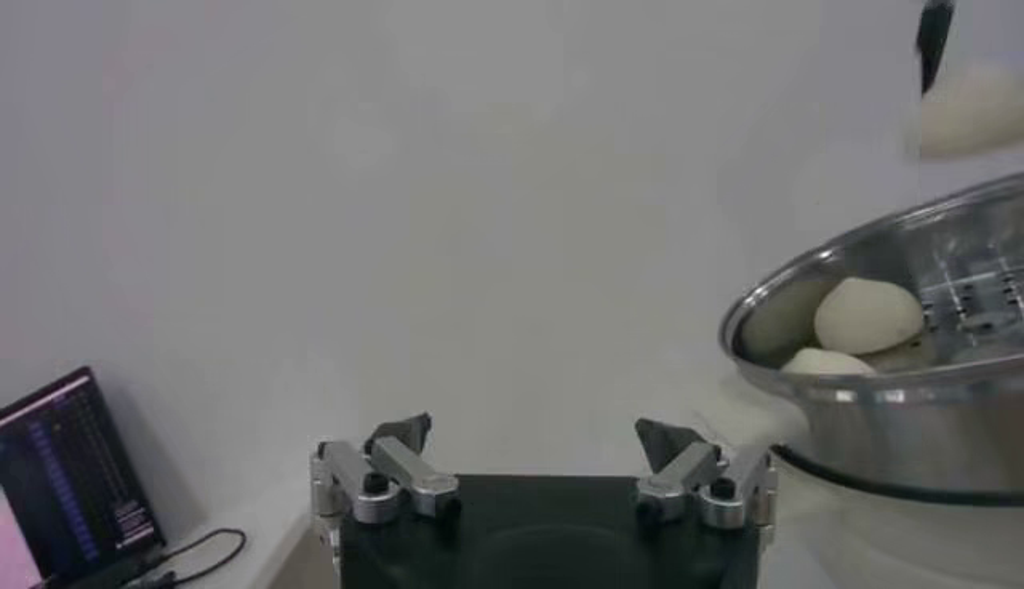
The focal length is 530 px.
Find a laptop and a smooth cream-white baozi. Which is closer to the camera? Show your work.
Laptop: pixel (80, 528), depth ≈ 67.1 cm
Smooth cream-white baozi: pixel (869, 316), depth ≈ 41.8 cm
Comparison: 41.8 < 67.1
Closer: smooth cream-white baozi
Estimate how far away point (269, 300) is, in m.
0.669
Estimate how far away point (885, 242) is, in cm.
44.8
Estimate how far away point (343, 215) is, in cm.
65.2
